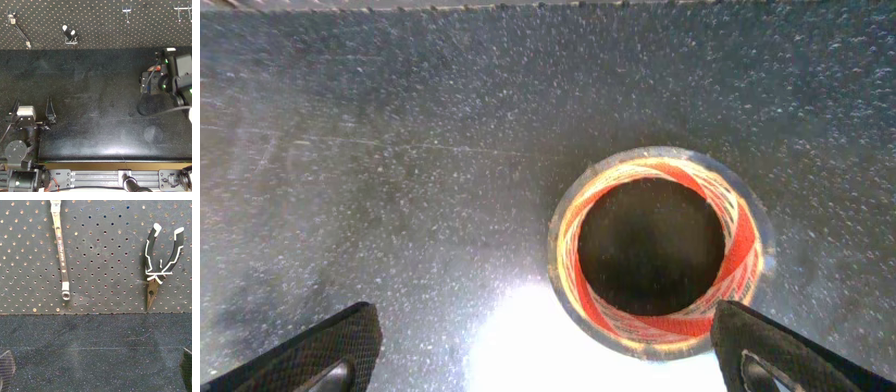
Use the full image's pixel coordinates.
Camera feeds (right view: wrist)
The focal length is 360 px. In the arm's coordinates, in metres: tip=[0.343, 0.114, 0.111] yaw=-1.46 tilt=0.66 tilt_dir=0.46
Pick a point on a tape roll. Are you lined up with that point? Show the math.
Tape roll: at (746, 252)
Where the gripper would land if lowered straight down: (584, 282)
Error right in the picture ≈ 0.069 m
Error up in the picture ≈ 0.015 m
Picture right, in the arm's axes = (cos(yaw), sin(yaw)) = (cos(-1.46), sin(-1.46)) = (0.111, -0.994)
Picture up, in the arm's axes = (-sin(yaw), cos(yaw)) = (0.994, 0.111)
Move = error right × picture right + error up × picture up = 0.069 × (0.111, -0.994) + 0.015 × (0.994, 0.111) = (0.023, -0.067) m
New position = tip + move = (0.343, 0.114) + (0.023, -0.067) = (0.366, 0.047) m
Length of the move = √(0.023² + (-0.067)²) = 0.071 m
Lined up (within 0.02 m)? 0.071 ≥ 0.02, so no
